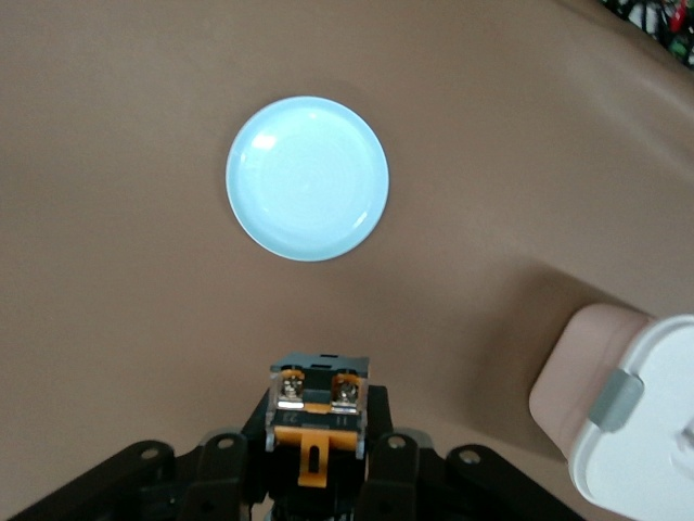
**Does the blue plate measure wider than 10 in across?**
No.

